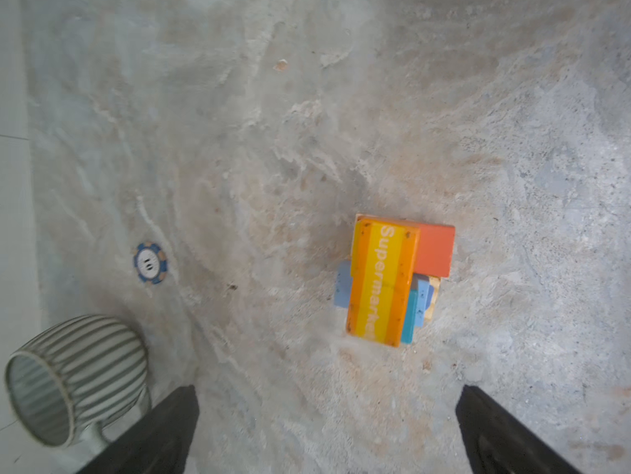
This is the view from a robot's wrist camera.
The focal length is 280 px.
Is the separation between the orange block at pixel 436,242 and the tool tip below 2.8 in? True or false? False.
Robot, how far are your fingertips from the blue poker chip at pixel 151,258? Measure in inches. 10.0 in.
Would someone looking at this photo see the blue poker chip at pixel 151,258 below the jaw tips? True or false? False.
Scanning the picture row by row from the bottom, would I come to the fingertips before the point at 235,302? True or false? True.
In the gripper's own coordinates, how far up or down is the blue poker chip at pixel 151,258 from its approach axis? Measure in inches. Down: 2.0 in.
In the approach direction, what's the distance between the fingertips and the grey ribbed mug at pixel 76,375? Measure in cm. 9.6 cm.
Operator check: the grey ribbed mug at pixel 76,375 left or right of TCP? Left.
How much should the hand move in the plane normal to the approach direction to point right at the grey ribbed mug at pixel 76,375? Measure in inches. Left: 7.9 in and down: 4.0 in.
